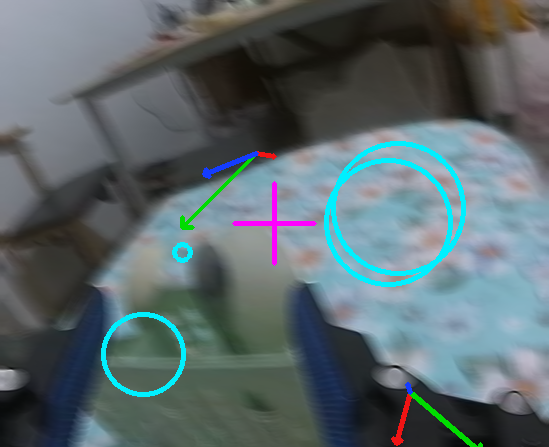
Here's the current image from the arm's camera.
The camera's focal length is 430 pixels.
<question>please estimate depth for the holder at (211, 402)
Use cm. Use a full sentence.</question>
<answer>The distance between the lens and the holder at (211, 402) is 21.8cm.</answer>
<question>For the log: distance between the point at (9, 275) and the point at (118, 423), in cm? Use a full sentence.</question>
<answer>Between the point at (9, 275) and the point at (118, 423), the distance is 138.8cm.</answer>
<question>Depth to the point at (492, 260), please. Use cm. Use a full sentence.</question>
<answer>In camera coordinates, the point at (492, 260) has a depth of 34.4cm.</answer>
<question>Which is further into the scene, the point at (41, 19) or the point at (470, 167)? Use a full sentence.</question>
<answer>Between the point at (470, 167) and the point at (41, 19), the one that lies farther from the camera is the point at (41, 19).</answer>
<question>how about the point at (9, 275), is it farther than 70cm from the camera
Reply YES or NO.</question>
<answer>YES</answer>
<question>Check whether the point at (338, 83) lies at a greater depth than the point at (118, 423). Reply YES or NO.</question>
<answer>YES</answer>
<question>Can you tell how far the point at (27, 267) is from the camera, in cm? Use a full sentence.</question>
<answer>The range from the camera to the point at (27, 267) is 128.0cm.</answer>
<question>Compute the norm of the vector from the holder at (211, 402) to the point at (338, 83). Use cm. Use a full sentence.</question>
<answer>The straight-line distance between the holder at (211, 402) and the point at (338, 83) is 130.1cm.</answer>
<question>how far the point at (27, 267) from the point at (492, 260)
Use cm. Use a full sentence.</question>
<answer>Taking depth into account, the point at (27, 267) and the point at (492, 260) are 140.0cm apart.</answer>
